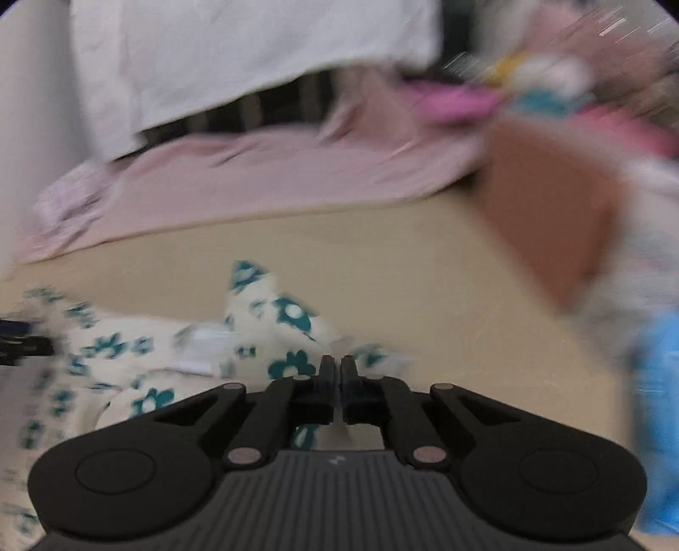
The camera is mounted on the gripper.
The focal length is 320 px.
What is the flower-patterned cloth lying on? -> a beige surface
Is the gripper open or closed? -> The gripper is closed, or very nearly so, with its fingertips together.
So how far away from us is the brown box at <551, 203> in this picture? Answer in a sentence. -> The picture puts the brown box at <551, 203> at a depth of 0.228 meters.
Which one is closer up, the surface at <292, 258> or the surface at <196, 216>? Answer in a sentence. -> When the surface at <292, 258> and the surface at <196, 216> are compared by distance to the camera, the closer is the surface at <292, 258>.
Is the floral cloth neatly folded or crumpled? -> The floral cloth is crumpled.
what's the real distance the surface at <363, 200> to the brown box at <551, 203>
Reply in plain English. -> Straight-line distance, the surface at <363, 200> to the brown box at <551, 203>: 0.232 meters.
